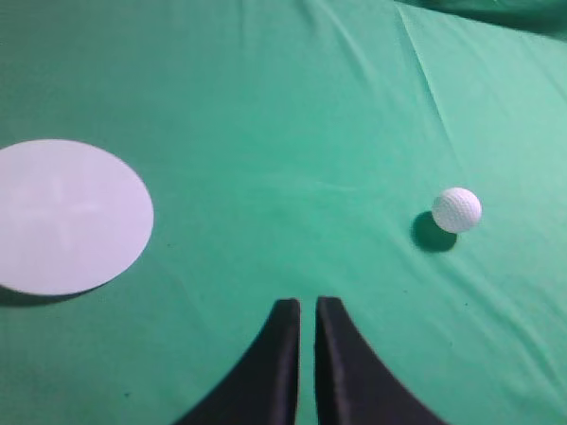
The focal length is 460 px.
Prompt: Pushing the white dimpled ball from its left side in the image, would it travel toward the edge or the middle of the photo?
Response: the edge

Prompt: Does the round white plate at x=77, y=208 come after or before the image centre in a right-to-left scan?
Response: after

